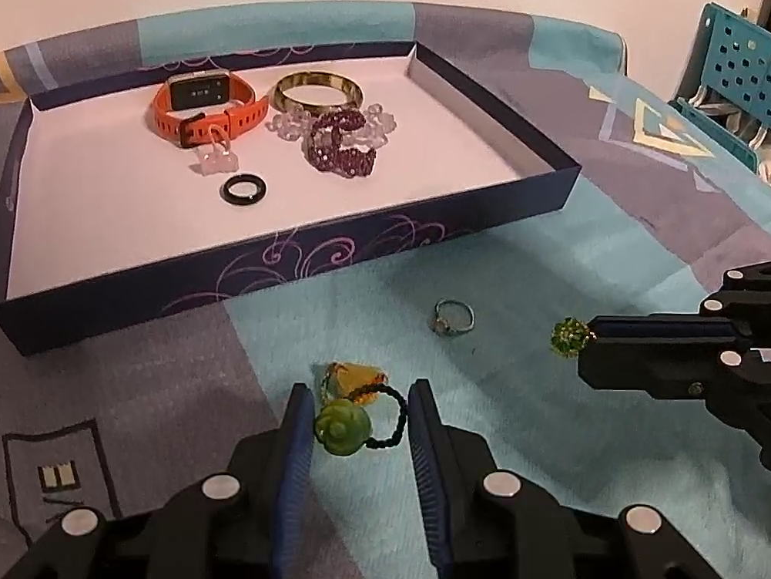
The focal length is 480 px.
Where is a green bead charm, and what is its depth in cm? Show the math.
Pixel: (343, 425)
Endpoints: (323, 446), (362, 407)
Apparent span = sqrt((362 - 323)^2 + (446 - 407)^2) = 55 px
Actual span: about 1.5 cm
Distance from the camera = focal length * actual span / apparent span = 480 * 1.5 / 55 = 13.1 cm
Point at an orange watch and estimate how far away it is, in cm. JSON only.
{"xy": [206, 88], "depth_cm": 28.5}
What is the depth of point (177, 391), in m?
0.161
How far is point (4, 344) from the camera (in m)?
0.157
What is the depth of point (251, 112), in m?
0.269
